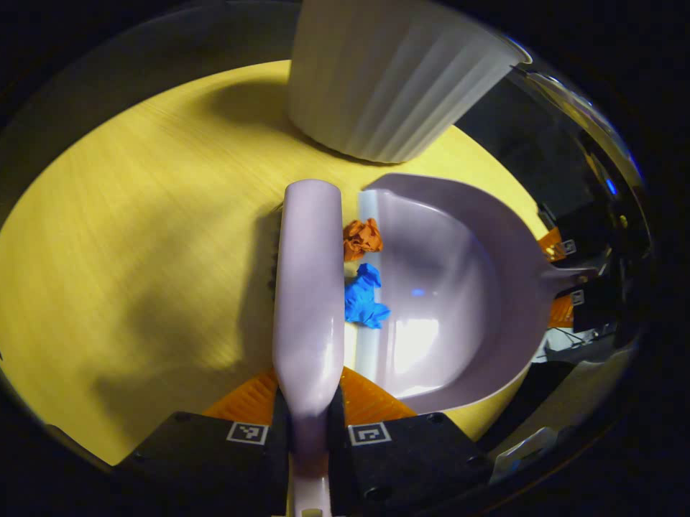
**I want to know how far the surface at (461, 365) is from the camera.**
7.3 in

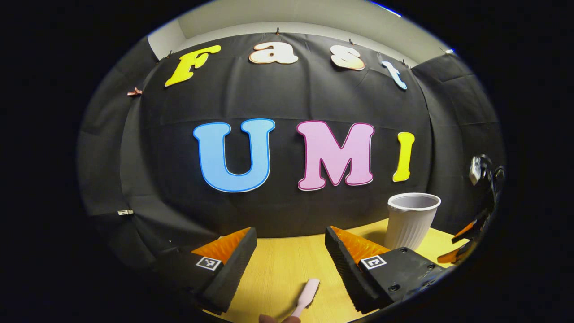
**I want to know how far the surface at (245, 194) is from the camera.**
20.2 in

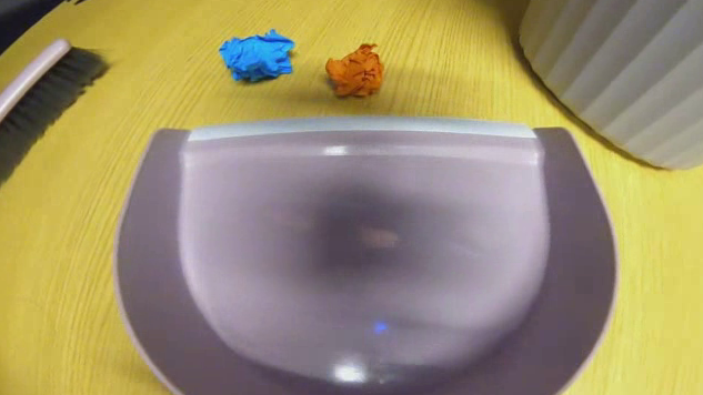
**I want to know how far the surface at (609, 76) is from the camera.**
6.0 in

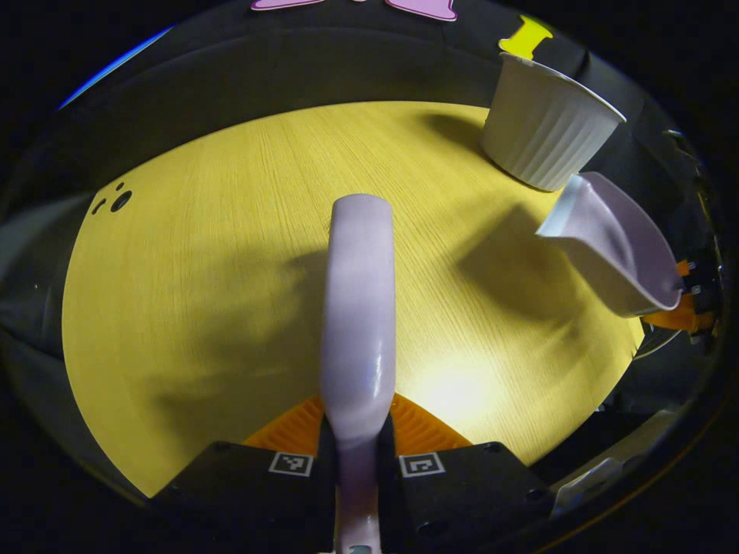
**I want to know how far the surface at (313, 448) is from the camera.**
3.0 in

